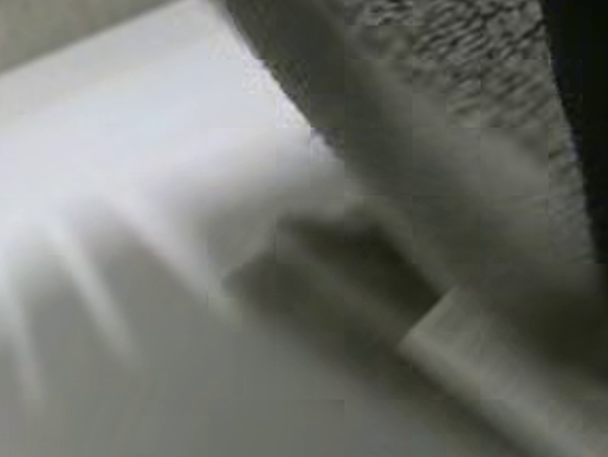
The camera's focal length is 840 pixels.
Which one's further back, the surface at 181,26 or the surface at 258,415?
the surface at 181,26
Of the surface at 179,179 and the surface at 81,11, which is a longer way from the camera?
the surface at 81,11
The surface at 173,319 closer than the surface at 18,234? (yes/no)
yes
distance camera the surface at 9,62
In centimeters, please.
about 56.3 centimeters
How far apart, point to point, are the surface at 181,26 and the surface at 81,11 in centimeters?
about 7.7 centimeters
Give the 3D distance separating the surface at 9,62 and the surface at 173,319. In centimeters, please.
about 32.2 centimeters
